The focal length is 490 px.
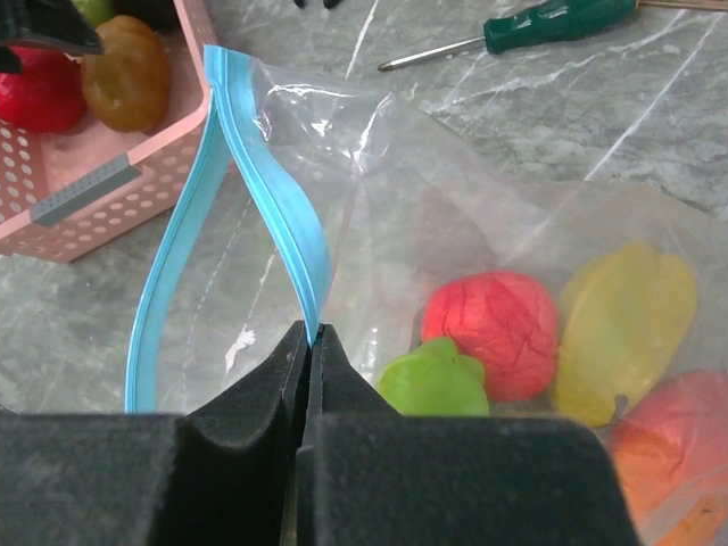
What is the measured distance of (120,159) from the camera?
294mm

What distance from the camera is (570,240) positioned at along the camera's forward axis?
11.27 inches

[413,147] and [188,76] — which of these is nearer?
[413,147]

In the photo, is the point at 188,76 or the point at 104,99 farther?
the point at 188,76

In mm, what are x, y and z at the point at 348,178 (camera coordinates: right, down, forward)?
(-11, -62, 323)

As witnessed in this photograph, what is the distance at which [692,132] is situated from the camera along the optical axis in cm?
29.2

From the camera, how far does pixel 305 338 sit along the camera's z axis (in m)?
0.124

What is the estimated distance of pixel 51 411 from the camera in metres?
0.366

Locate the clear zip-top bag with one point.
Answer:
[478, 216]

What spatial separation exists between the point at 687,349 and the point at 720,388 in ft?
0.069

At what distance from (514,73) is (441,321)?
0.606 feet

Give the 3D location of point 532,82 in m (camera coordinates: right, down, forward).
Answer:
(0.108, -0.123, 0.323)

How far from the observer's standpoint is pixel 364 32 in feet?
1.201

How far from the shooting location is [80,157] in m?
0.412

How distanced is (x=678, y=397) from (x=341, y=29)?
32.2 centimetres

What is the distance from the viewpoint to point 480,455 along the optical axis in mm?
32

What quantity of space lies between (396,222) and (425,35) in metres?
0.143

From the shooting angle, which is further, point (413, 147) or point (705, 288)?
point (413, 147)
